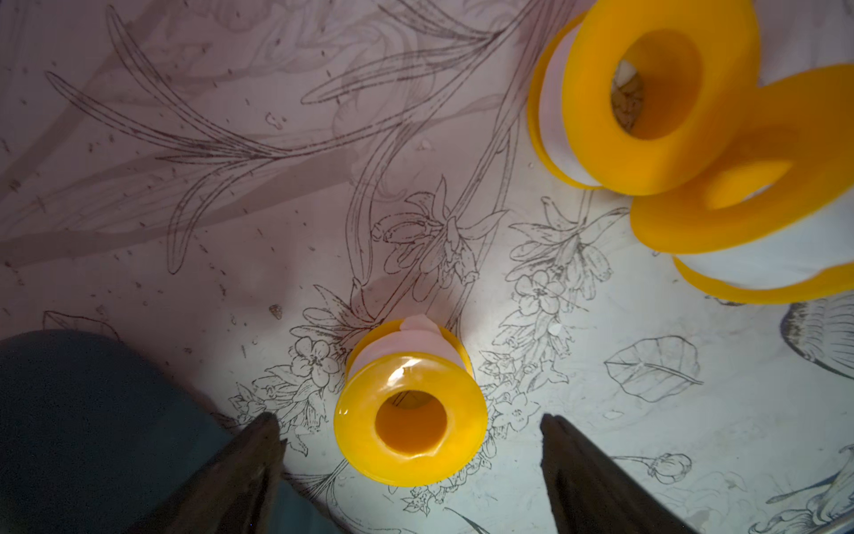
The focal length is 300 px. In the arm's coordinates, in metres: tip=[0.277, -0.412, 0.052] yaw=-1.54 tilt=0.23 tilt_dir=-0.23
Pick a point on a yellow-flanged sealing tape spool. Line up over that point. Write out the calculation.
Yellow-flanged sealing tape spool: pixel (434, 443)
Where the gripper would land: (408, 361)
Offset right in the picture ≈ 0.008 m
Offset up in the picture ≈ -0.018 m
Picture right, in the arm's axes = (cos(yaw), sin(yaw)) = (cos(-1.54), sin(-1.54)) = (0.031, -1.000)
Picture up, in the arm's axes = (-sin(yaw), cos(yaw)) = (1.000, 0.031)
Move = offset right × picture right + offset up × picture up = 0.008 × (0.031, -1.000) + (-0.018) × (1.000, 0.031) = (-0.018, -0.009) m
Goal = tip + move = (0.277, -0.412) + (-0.018, -0.009) = (0.259, -0.421) m
Length of the move = √((-0.018)² + (-0.009)²) = 0.02012 m
Lined up before moving (within 0.02 m)? 0.02012 ≥ 0.02, so no
